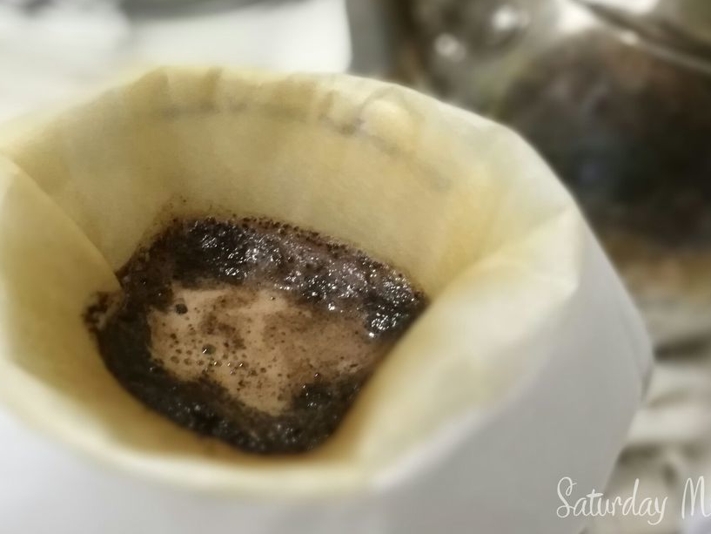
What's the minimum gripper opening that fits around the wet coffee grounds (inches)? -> approximately 2 inches
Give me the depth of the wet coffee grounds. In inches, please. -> approximately 7 inches
